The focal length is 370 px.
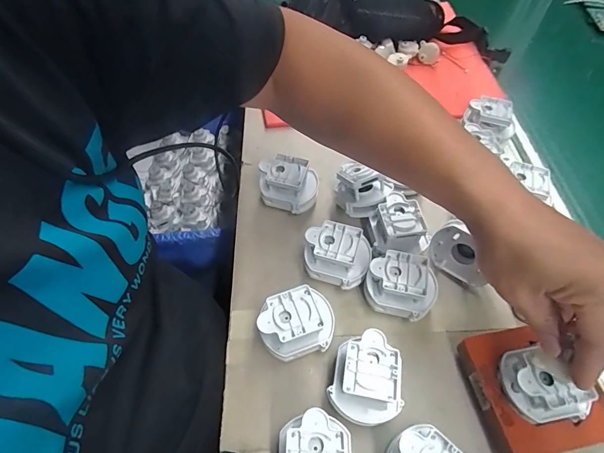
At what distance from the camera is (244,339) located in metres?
0.372

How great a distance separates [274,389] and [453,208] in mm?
230

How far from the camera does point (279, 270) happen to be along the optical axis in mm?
418

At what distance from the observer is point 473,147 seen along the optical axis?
0.275 m

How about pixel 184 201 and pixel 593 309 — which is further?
pixel 184 201

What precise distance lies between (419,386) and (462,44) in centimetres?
58.3

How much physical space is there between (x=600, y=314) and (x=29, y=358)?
32.4 cm

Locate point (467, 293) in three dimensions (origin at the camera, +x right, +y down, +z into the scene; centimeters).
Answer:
(17.8, 7.2, 40.0)

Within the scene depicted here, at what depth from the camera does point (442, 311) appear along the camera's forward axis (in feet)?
1.264

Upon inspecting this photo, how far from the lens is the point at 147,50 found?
25.3cm

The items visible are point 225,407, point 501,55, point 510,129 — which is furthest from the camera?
point 501,55

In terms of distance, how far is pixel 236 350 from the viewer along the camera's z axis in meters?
0.366

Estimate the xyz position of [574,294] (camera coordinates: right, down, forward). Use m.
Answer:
(0.171, 0.043, 0.233)

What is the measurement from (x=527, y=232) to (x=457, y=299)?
0.565 feet

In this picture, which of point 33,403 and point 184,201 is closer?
point 33,403

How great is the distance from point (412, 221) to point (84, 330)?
0.310 metres

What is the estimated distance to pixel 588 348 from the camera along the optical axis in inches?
9.40

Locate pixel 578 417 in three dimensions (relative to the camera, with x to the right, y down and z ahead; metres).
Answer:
(0.225, 0.156, 0.302)

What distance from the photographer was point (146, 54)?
0.836ft

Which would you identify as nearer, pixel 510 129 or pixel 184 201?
pixel 510 129

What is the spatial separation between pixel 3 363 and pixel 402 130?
0.928 ft

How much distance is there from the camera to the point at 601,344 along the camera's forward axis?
233 millimetres

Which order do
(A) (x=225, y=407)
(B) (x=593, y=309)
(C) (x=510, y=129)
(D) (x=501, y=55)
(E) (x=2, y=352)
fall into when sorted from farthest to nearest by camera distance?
(D) (x=501, y=55) > (C) (x=510, y=129) > (A) (x=225, y=407) > (B) (x=593, y=309) > (E) (x=2, y=352)
